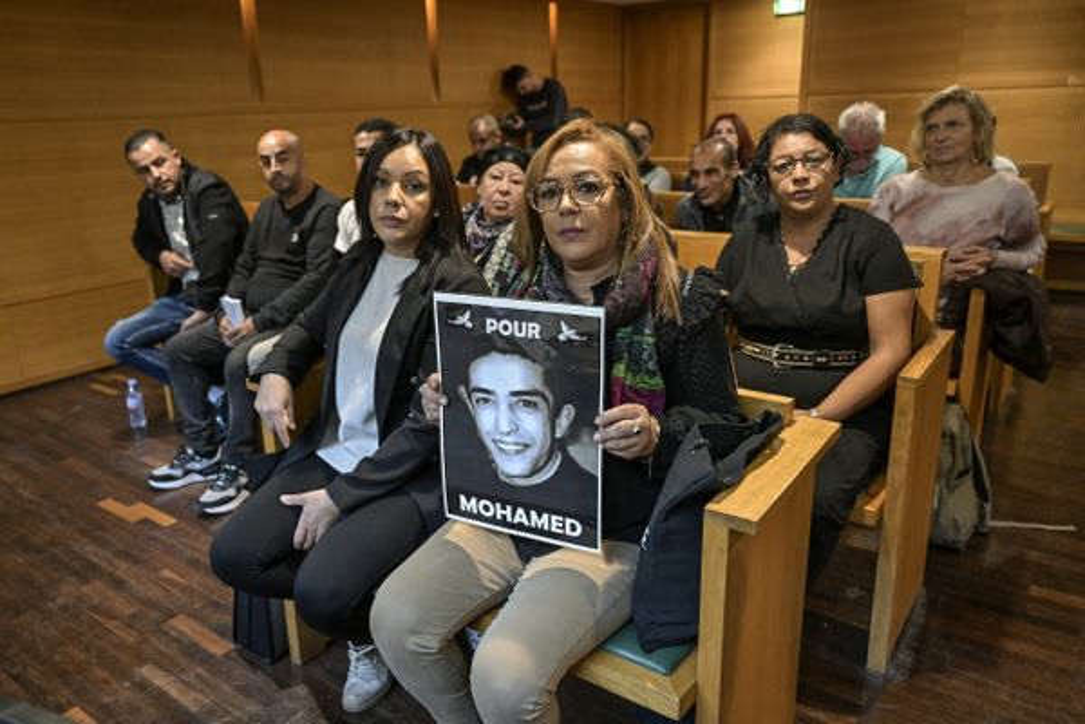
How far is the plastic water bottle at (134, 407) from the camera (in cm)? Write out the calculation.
Endpoints: (130, 377), (139, 430)
True span: about 23.7 cm
Apparent span = sqrt((139 - 130)^2 + (430 - 377)^2) = 54 px
Focal length: about 830 px
Depth = focal length * true span / apparent span = 830 * 23.7 / 54 = 364.3 cm
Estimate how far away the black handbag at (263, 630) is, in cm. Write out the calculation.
Endpoints: (261, 596), (261, 659)
True span: about 15.6 cm
Apparent span = 659 - 596 = 63 px
Depth = focal length * true span / apparent span = 830 * 15.6 / 63 = 205.5 cm
